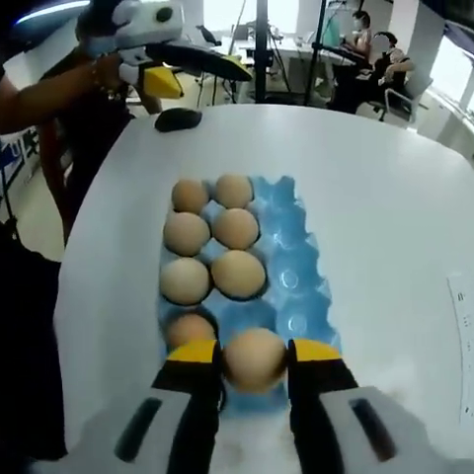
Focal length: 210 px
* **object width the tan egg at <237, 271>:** 1.6in.
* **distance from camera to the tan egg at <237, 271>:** 6.2in.
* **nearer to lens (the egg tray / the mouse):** The egg tray.
